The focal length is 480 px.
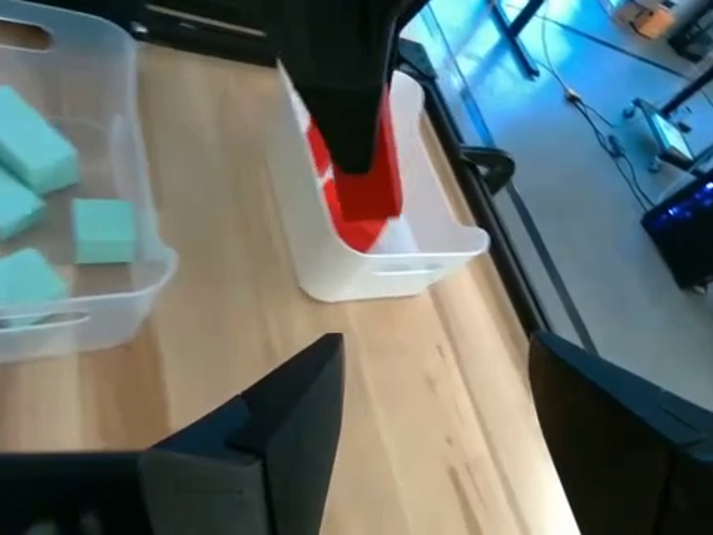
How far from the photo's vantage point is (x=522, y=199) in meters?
2.24

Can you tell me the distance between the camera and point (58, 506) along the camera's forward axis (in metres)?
0.04

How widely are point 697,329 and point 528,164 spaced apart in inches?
48.31

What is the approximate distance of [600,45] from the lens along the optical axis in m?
3.91

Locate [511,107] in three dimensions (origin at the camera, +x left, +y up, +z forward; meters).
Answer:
(-0.893, 0.916, 2.693)

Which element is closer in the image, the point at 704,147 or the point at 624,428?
the point at 624,428

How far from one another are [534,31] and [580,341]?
2.54 m

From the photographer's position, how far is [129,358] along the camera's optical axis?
0.981 ft

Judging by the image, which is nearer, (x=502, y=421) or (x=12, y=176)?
(x=12, y=176)

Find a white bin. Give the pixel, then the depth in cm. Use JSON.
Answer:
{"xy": [410, 265], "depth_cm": 34.9}

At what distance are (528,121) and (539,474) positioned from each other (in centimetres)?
265.4

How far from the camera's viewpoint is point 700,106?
12.195 feet

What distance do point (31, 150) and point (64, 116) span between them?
7.4 cm

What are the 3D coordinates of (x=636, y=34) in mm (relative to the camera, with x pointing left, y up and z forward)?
(-2636, 2192, 4299)

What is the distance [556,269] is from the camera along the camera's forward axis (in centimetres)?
206.7

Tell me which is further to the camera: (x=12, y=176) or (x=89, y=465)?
(x=12, y=176)

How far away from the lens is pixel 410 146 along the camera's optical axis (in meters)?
0.46

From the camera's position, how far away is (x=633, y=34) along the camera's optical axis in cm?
428.0
